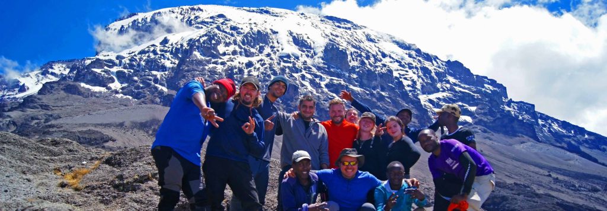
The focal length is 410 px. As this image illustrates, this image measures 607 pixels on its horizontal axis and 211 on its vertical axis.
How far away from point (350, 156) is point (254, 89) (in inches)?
64.0

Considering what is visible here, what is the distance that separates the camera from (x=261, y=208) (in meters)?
5.49

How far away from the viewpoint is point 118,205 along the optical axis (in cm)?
723

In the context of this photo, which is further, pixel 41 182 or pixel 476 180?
pixel 41 182

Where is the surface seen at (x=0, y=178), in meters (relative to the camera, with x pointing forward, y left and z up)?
(8.20, 6.07, -1.47)

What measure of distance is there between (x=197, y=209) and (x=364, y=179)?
235 centimetres

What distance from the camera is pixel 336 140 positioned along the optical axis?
6949 millimetres

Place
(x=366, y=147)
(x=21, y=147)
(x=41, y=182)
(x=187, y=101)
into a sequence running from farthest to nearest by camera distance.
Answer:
(x=21, y=147) → (x=41, y=182) → (x=366, y=147) → (x=187, y=101)

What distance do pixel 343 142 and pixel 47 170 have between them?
7885mm

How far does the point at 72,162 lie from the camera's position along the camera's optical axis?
11.6m

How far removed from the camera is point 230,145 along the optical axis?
5.21 meters

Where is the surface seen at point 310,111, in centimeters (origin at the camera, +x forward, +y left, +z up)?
(670, -12, -9)

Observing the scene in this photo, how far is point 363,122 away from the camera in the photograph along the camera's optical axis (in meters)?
6.90

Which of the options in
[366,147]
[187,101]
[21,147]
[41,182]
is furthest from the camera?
[21,147]

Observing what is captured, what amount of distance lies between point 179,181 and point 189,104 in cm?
94

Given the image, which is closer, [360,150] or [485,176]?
[485,176]

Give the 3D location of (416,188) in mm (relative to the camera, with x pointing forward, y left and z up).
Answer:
(5867, -1620, -1195)

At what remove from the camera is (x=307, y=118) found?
263 inches

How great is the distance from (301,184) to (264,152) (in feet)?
2.49

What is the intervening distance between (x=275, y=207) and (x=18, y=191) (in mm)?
4843

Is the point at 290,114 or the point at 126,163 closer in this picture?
the point at 290,114

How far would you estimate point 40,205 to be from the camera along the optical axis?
6.27 meters

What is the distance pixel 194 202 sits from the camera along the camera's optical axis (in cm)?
486
